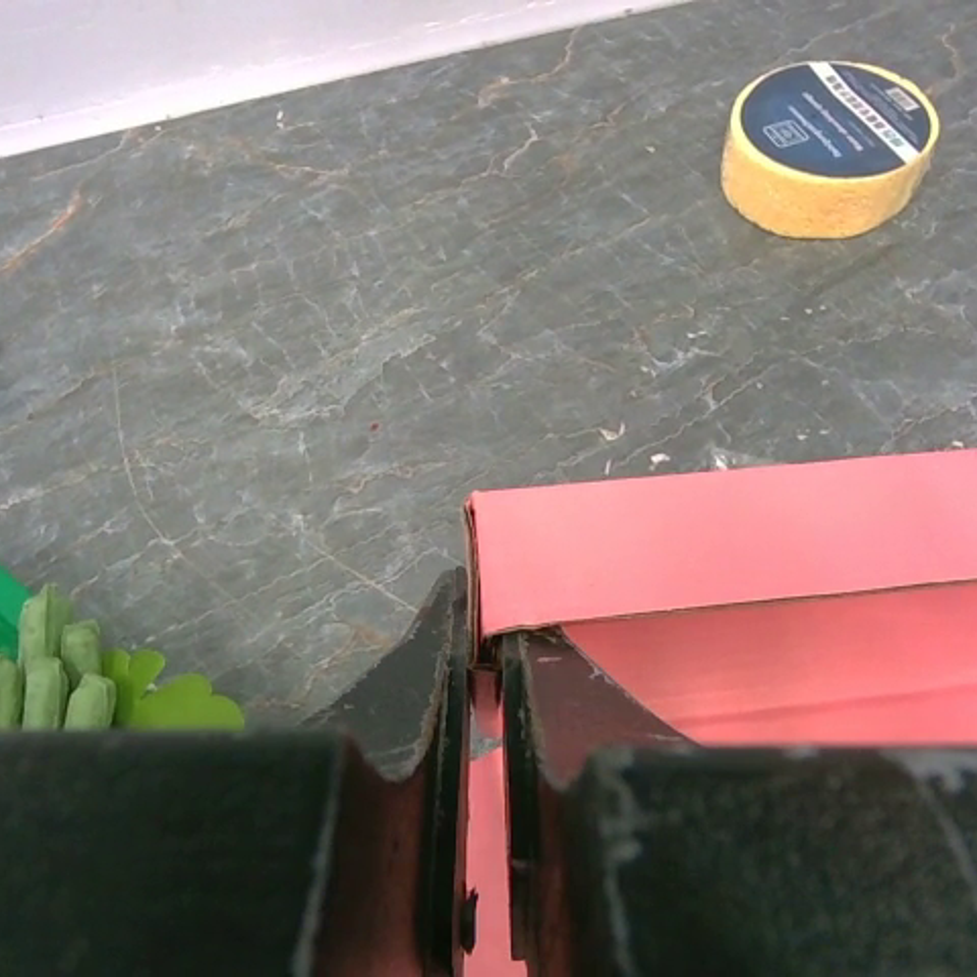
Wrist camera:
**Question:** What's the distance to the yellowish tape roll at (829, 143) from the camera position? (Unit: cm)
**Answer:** That's 40 centimetres.

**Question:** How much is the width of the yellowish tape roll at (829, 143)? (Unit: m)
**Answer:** Roughly 0.10 metres.

